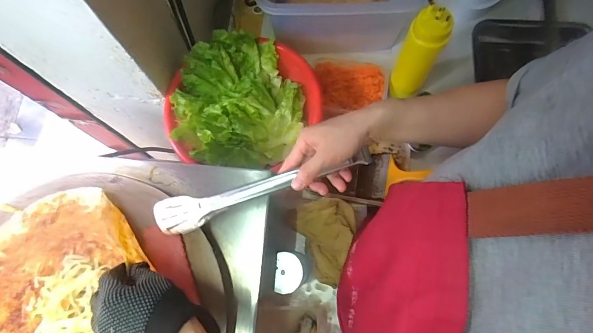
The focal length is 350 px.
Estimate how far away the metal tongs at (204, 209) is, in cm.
44.1
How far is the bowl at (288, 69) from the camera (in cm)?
64.0
